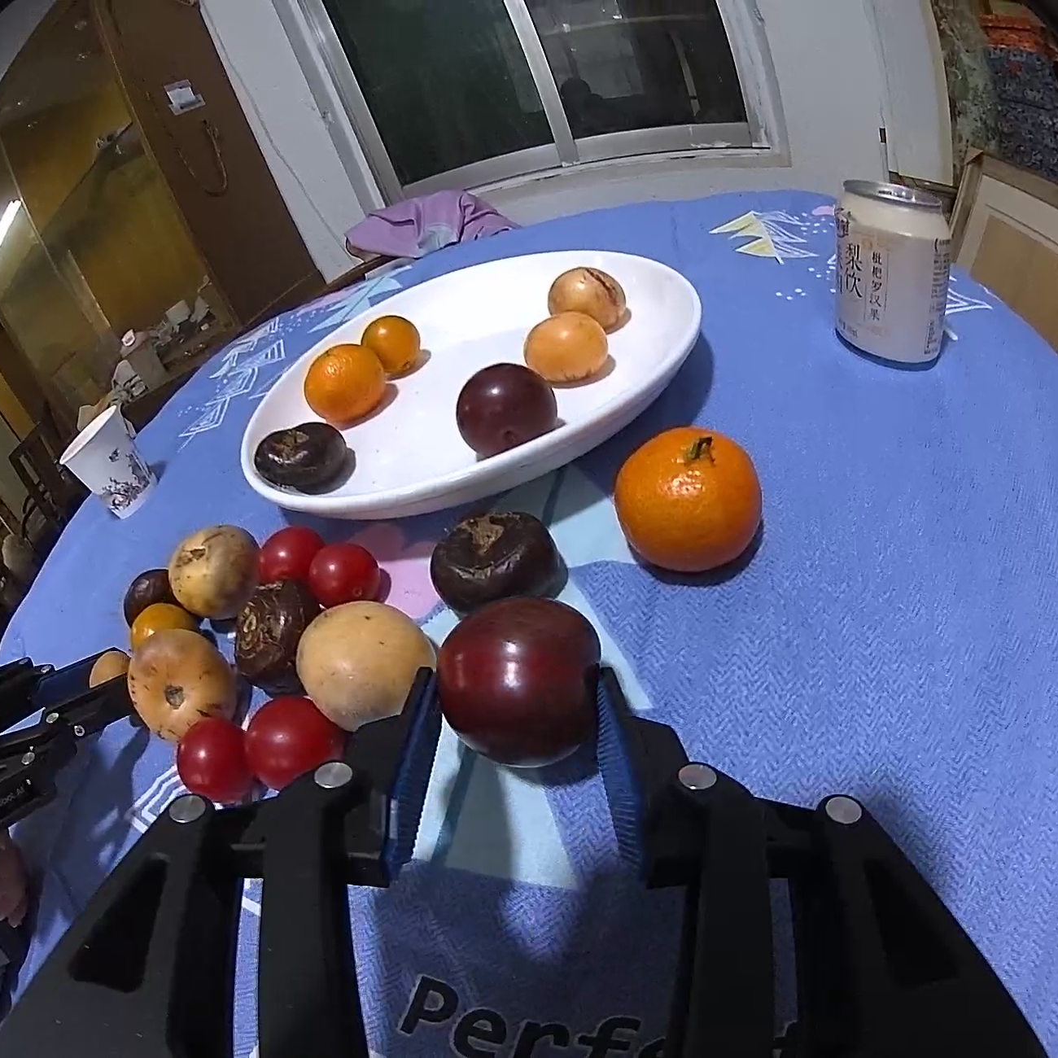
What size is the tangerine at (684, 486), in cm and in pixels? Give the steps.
Real size ≈ 4.2 cm
Edges: (666, 431), (711, 568)
Apparent size = √((711 − 666)² + (568 − 431)²) = 144 px
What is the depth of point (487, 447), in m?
0.19
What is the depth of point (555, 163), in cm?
106.9
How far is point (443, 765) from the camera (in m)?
0.14
